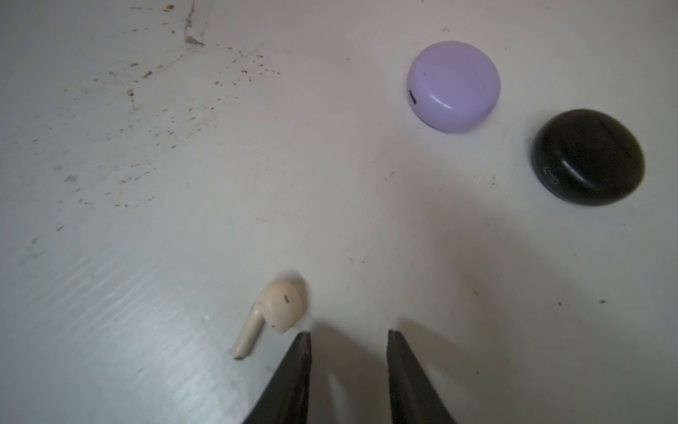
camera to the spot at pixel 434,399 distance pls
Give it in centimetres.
6.7cm or so.
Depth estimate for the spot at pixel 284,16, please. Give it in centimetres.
Approximately 15.8cm.
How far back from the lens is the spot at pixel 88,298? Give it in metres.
Roughly 0.104m.
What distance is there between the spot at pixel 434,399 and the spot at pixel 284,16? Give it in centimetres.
Roughly 19.8cm.
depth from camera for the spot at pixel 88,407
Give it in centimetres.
9.4cm from the camera.
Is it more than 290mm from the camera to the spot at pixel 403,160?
Nope.
